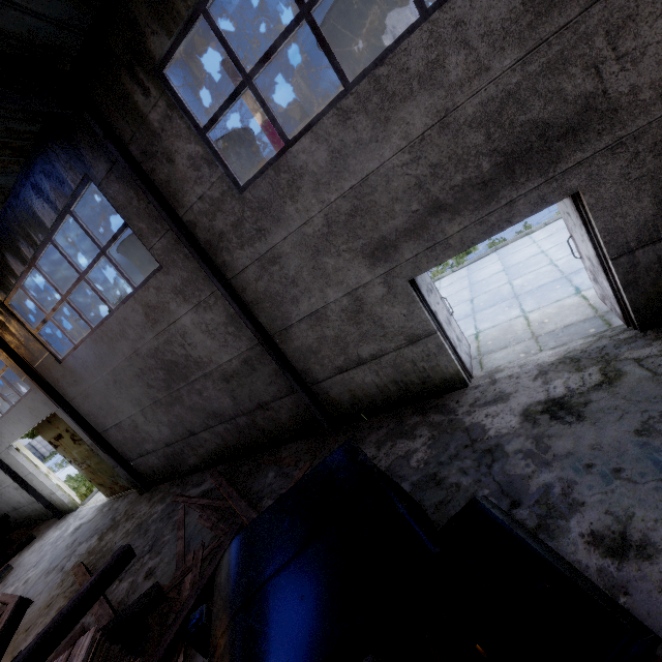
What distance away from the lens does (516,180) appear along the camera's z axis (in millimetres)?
4203

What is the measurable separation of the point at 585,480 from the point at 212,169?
6.45 metres

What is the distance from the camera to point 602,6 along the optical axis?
333 cm

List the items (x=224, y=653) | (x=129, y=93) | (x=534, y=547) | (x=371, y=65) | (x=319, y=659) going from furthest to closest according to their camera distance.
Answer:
1. (x=129, y=93)
2. (x=371, y=65)
3. (x=534, y=547)
4. (x=224, y=653)
5. (x=319, y=659)

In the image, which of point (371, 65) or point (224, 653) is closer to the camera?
point (224, 653)

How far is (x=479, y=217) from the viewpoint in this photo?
14.8 feet

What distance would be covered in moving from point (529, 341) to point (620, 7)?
4.43 metres

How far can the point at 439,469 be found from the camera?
4.66 metres

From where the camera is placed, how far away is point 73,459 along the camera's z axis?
12.6 metres

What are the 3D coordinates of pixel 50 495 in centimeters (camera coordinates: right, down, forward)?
(-1236, 726, 1457)

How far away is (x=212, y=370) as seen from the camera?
7.59 m

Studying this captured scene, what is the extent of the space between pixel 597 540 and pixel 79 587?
11019mm

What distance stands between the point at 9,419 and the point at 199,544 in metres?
10.7

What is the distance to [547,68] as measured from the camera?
3650 mm

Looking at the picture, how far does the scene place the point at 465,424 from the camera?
5074mm

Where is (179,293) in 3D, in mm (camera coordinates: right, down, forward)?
(-3112, -775, 6797)

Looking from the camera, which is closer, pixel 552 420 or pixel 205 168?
pixel 552 420

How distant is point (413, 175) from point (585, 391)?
3.66 metres

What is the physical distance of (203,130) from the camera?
5.17 meters

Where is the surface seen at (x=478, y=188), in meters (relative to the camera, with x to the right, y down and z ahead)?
(1.95, -1.88, 4.37)

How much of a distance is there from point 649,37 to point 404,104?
95.3 inches

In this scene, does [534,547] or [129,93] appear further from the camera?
[129,93]

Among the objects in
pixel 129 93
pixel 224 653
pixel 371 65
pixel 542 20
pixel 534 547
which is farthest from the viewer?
pixel 129 93
